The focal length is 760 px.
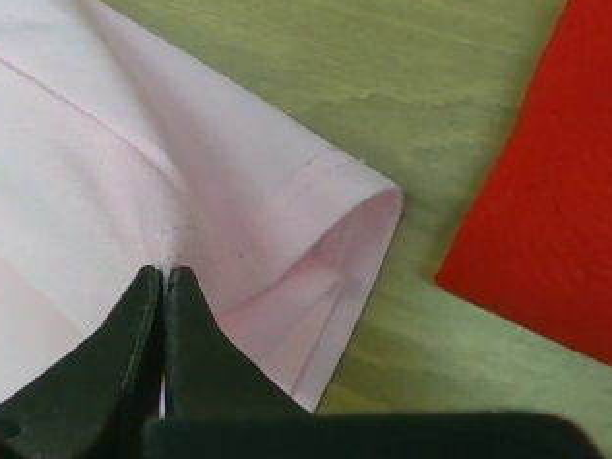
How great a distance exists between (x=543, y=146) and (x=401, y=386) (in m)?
0.077

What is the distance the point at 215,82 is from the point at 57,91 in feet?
0.146

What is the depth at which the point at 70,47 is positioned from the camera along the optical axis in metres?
0.193

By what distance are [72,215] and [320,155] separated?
0.221 feet

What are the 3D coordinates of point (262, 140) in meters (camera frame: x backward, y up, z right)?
(-0.204, 0.024, -0.012)

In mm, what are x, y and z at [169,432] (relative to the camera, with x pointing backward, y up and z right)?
(-34, -9, -6)

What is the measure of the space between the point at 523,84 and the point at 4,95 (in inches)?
5.67

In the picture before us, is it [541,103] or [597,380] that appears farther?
[597,380]

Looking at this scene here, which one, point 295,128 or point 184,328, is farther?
point 295,128

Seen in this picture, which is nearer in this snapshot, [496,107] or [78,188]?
[78,188]

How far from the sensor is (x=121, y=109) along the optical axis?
0.183 m

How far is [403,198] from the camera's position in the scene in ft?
0.733

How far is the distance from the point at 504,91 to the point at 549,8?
0.027m

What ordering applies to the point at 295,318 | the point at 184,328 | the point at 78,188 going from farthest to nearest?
the point at 295,318 > the point at 78,188 > the point at 184,328

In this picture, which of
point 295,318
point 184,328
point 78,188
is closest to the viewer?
point 184,328

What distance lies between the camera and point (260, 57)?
0.230m

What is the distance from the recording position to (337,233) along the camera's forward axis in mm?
211

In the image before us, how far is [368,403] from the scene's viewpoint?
22.2 centimetres

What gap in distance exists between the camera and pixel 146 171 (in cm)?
18.1

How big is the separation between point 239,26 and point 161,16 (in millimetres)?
25

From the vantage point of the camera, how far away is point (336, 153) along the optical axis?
20.6 centimetres

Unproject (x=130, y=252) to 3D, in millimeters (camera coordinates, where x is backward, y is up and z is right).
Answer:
(-182, -6, -43)

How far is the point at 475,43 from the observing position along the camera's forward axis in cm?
22.4
